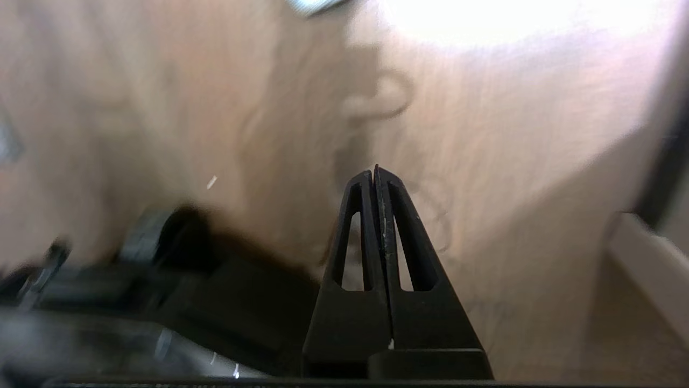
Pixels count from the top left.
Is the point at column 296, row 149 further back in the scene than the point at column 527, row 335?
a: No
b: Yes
a
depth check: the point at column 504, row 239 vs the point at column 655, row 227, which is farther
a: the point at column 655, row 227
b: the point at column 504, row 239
b
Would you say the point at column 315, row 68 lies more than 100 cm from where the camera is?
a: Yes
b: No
b
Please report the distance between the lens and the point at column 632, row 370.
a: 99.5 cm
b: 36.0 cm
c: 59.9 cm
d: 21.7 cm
c
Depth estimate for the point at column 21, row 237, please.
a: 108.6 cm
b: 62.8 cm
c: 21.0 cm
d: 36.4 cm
b
